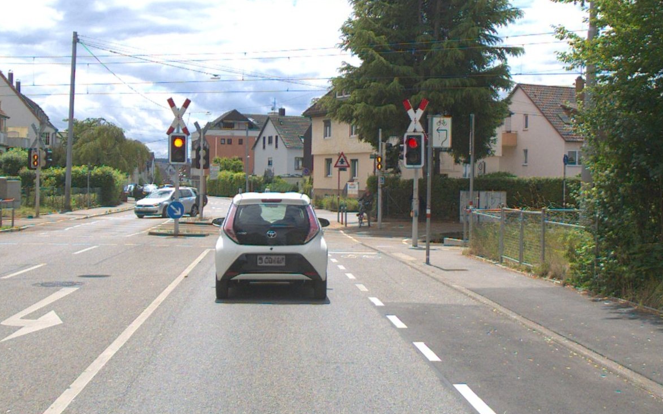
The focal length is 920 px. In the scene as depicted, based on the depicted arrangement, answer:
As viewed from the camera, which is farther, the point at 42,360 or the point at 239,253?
the point at 239,253

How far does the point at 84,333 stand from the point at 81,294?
3.56m

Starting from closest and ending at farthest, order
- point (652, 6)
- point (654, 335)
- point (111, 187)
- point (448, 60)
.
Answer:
point (654, 335) < point (652, 6) < point (448, 60) < point (111, 187)

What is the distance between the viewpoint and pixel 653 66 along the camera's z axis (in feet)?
42.3

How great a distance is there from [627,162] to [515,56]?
1114 inches

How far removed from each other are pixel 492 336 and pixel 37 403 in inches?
205

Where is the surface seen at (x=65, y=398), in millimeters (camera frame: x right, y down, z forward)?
(-1945, 1338, 6645)

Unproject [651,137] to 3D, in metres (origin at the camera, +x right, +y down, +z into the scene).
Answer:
(4.43, -0.92, 12.91)

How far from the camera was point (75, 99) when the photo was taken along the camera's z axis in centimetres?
5277

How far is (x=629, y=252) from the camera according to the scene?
13424 mm

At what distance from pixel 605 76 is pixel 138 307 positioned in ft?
25.4

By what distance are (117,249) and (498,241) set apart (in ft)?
30.8

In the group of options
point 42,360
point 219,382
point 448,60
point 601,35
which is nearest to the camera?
point 219,382

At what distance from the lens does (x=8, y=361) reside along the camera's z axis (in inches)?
319

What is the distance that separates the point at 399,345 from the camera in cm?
932

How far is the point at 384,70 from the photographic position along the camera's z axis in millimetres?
38706

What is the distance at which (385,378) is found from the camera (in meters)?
7.78

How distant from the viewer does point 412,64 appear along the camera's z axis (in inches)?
1659

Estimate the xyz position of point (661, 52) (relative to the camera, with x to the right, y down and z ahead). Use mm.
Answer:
(4466, -2000, 12617)

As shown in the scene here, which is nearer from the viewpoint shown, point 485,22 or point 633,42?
point 633,42

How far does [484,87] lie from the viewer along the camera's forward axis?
133 ft

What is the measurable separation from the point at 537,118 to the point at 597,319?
65503 millimetres

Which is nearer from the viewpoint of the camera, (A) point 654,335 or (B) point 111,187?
(A) point 654,335
